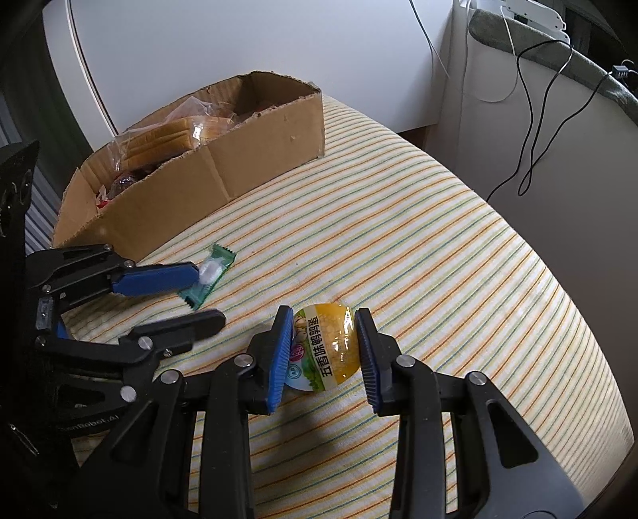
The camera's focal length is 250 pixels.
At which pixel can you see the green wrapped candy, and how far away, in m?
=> (207, 275), 0.153 m
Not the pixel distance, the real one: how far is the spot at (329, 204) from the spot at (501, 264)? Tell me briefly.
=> roughly 0.135 m
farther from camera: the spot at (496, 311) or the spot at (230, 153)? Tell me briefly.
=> The spot at (230, 153), I'd say.
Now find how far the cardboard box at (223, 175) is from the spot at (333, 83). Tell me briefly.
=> Estimated: 0.286 m.
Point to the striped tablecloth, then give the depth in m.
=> (398, 248), 0.154 m
